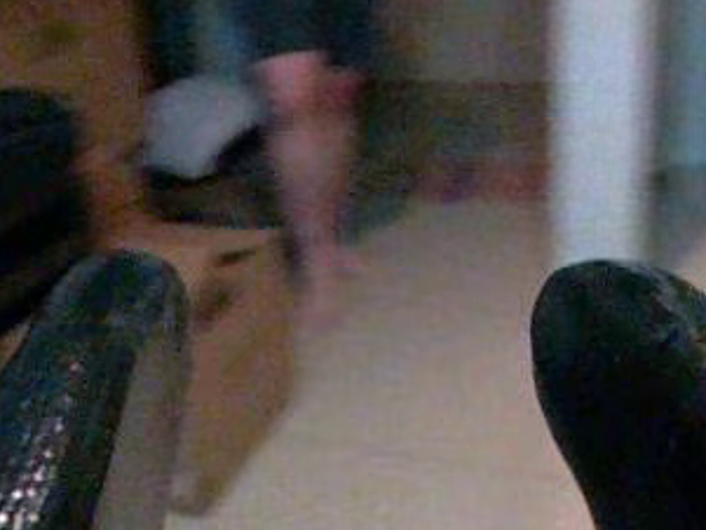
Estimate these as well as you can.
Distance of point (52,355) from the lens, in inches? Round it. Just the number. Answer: 3
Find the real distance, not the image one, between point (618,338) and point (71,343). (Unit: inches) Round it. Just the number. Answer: 2
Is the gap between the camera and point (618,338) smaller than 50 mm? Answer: no
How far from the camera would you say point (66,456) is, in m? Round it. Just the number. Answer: 0.07
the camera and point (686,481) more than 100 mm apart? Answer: no
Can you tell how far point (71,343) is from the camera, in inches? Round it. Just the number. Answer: 3
